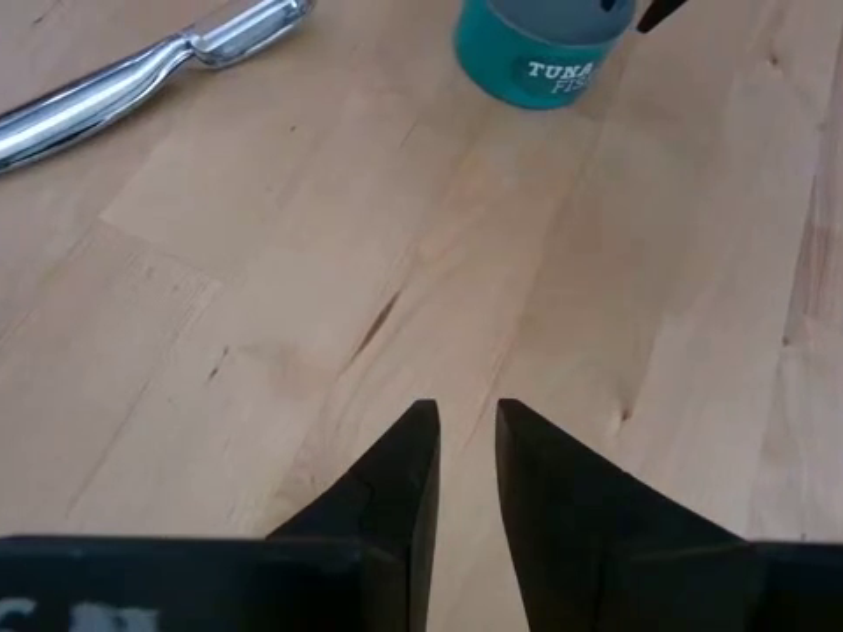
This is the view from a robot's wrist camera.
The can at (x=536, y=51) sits 157 mm from the gripper's fingertips.
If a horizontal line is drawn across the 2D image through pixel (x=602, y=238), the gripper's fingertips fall below it.
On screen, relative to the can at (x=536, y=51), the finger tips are lower.
